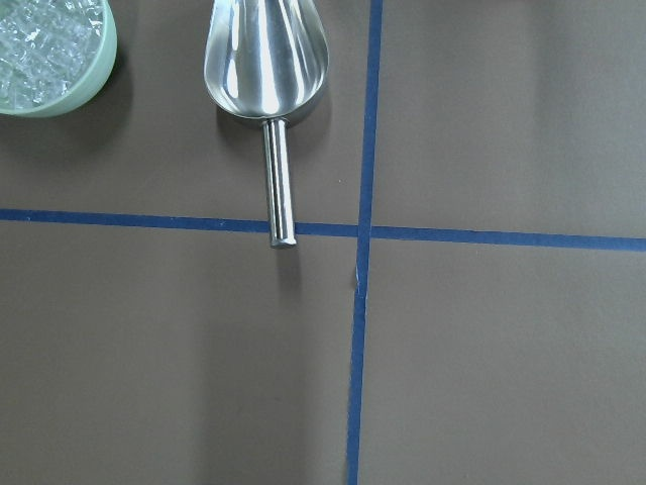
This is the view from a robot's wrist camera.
**Estimate depth: the point at (557, 210).**
The camera is 0.371 m from the point at (557, 210).

**How far away from the viewer does the point at (629, 104) sit?**
The depth is 0.373 m.

**Work out how far the point at (231, 219) is from the camera's viewpoint.**
The camera is 0.388 m from the point at (231, 219).

